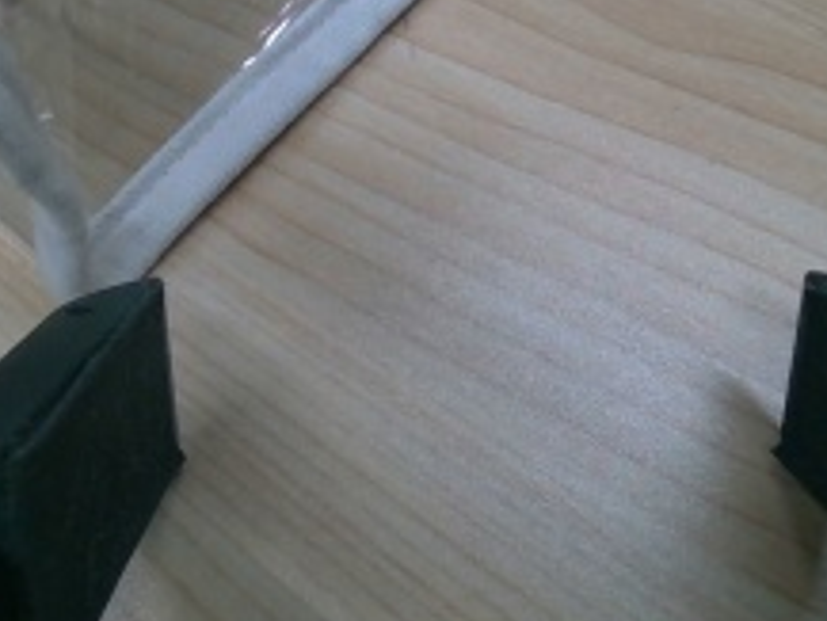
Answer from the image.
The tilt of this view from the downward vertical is 26°.
